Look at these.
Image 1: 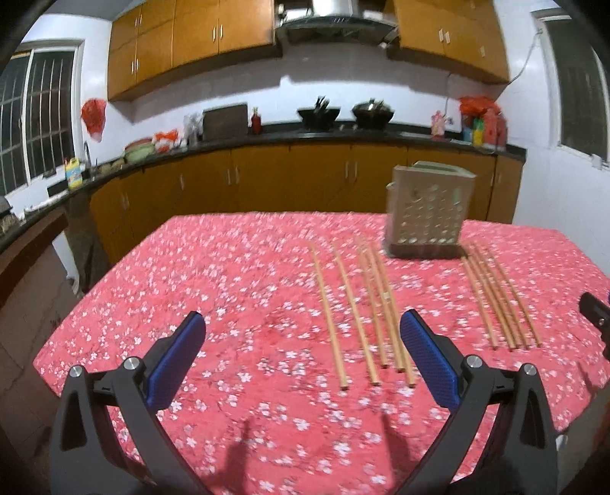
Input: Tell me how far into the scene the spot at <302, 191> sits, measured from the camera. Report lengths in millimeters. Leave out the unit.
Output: 1485
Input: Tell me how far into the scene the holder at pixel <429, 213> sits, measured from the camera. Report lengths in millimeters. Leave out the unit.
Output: 311
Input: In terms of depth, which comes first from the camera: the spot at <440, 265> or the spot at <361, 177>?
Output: spot at <440, 265>
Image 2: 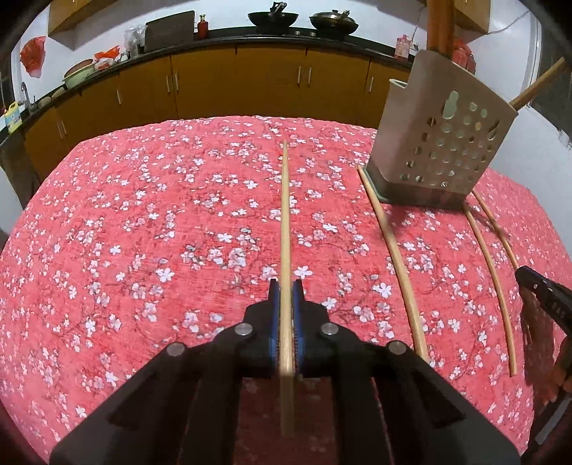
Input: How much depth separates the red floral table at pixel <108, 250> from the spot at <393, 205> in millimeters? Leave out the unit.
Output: 56
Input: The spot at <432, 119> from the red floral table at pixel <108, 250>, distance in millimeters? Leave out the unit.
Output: 272
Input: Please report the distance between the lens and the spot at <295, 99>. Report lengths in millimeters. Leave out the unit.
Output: 1114
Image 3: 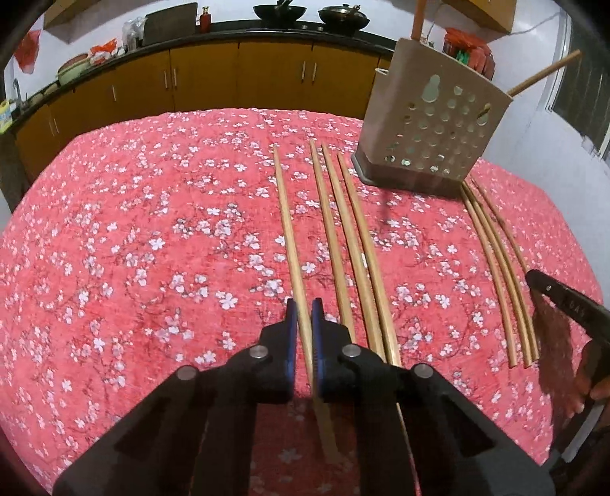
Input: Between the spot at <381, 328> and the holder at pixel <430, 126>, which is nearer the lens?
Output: spot at <381, 328>
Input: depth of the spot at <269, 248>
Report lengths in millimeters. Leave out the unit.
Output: 154
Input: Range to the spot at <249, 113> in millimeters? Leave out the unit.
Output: 289
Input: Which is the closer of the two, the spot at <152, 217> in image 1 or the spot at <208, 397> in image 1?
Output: spot at <208, 397> in image 1
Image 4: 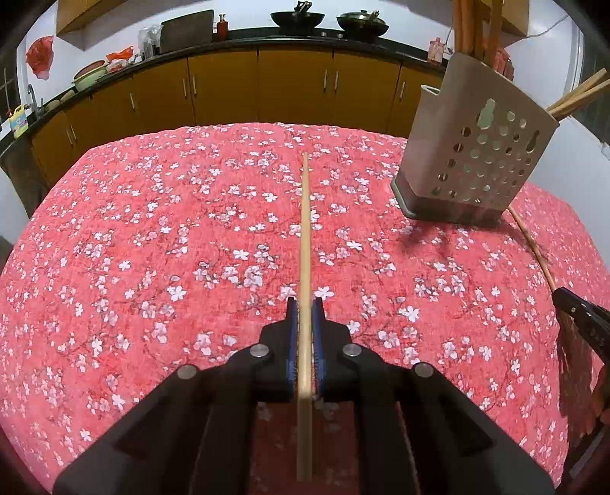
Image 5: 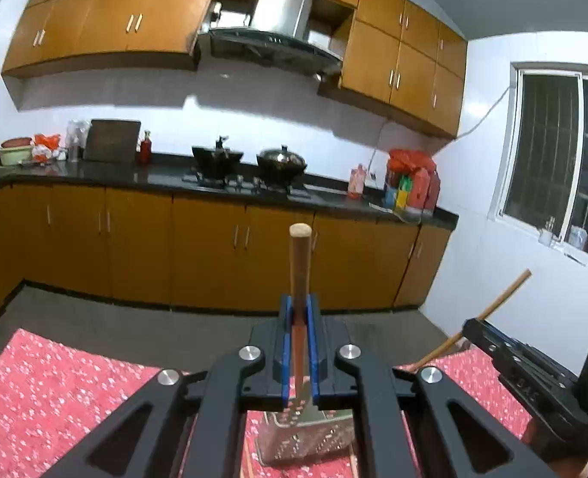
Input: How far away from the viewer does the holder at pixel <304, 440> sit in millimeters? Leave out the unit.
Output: 246
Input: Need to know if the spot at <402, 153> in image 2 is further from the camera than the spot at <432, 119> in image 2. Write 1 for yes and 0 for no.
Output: 1
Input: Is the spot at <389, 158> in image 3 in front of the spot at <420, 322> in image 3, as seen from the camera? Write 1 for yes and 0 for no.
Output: 0
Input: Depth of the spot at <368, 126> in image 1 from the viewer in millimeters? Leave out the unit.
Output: 1477
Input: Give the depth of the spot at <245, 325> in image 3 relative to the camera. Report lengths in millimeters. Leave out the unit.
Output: 121
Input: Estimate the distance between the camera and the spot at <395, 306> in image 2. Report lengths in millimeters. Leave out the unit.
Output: 126
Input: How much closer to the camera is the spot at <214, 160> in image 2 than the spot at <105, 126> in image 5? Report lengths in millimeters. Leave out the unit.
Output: 1131
